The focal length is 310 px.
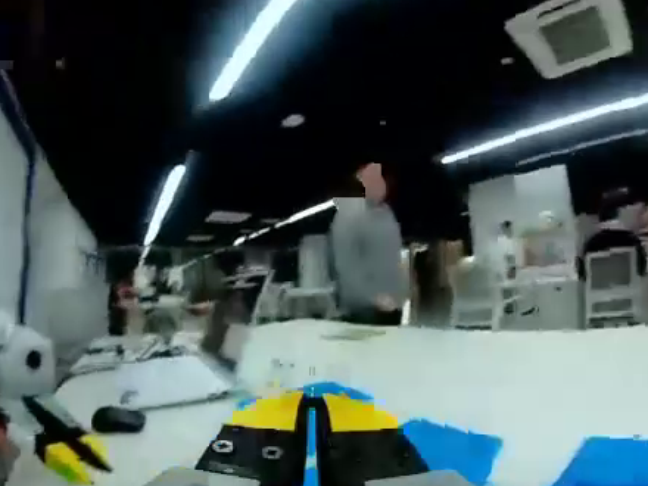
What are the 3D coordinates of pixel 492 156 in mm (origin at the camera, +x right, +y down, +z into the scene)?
(2497, -1274, 3993)

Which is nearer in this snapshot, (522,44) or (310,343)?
(310,343)

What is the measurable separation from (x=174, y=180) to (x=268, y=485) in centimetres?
486.8

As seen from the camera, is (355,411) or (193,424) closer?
(355,411)

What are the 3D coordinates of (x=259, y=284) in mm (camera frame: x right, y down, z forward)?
(-134, 88, 639)

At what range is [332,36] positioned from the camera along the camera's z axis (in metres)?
1.95

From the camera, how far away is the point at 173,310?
456.6 cm

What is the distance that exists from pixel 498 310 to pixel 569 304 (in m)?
0.88

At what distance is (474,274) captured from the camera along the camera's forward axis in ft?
7.49

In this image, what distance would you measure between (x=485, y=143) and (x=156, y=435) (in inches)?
155.74

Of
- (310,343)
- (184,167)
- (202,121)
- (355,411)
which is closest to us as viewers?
(355,411)

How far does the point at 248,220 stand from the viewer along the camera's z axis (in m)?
5.36

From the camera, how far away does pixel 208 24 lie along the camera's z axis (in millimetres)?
1735

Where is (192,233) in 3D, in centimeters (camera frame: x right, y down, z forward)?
(-240.2, -18.2, 532.8)

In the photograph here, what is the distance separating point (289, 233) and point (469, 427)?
4.90 metres

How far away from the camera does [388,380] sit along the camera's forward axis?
1.961 feet

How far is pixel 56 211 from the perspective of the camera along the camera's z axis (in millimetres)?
3194

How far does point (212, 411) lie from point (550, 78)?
3.26 meters

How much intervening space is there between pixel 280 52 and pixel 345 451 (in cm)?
260.9

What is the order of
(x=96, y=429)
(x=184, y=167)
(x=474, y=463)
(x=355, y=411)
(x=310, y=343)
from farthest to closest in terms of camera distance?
1. (x=184, y=167)
2. (x=310, y=343)
3. (x=96, y=429)
4. (x=474, y=463)
5. (x=355, y=411)

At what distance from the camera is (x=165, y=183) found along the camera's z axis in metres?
4.31

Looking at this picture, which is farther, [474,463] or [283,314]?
[283,314]

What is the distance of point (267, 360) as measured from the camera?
853mm
